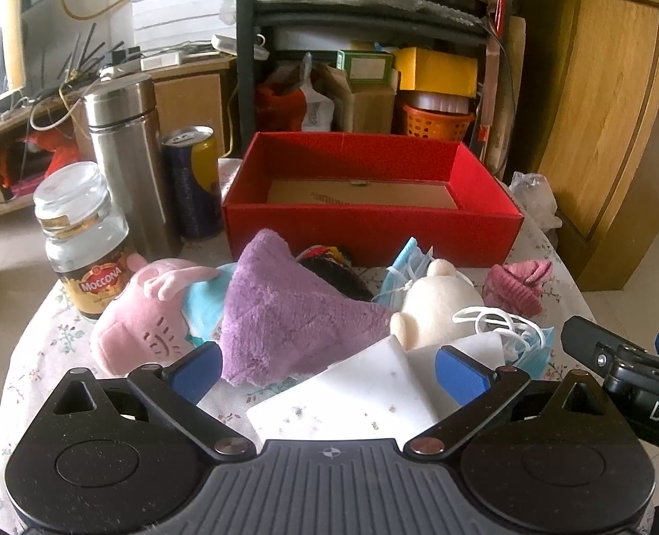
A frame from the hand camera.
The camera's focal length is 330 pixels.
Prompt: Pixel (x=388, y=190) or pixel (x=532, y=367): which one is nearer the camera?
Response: Pixel (x=532, y=367)

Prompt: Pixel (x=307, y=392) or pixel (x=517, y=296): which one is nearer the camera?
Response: Pixel (x=307, y=392)

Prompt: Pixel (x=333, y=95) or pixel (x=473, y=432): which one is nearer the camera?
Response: Pixel (x=473, y=432)

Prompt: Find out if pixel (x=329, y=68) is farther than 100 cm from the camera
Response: No

